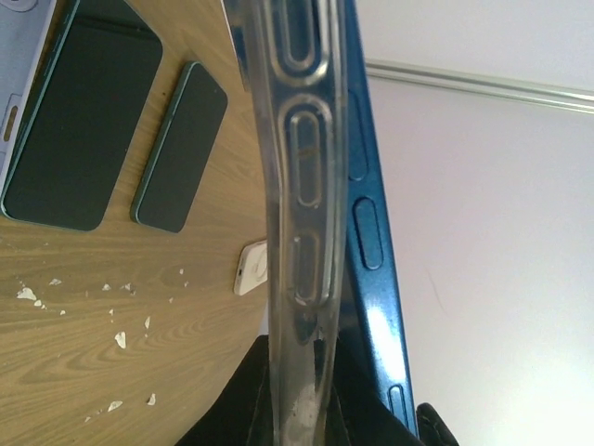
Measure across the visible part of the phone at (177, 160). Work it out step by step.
Actual span ≈ 14.6 cm
Edges: (153, 227), (210, 75)
Span in the image = √((210 − 153)² + (227 − 75)²) = 162 px
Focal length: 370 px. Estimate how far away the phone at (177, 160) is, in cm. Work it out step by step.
Distance from the camera = focal length × actual span ÷ span in the image = 370 × 14.6 ÷ 162 = 33.3 cm
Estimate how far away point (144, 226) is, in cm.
31.2
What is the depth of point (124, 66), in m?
0.237
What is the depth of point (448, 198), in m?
0.718
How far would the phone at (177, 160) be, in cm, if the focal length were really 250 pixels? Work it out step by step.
Distance from the camera = focal length × actual span ÷ span in the image = 250 × 14.6 ÷ 162 = 22.5 cm
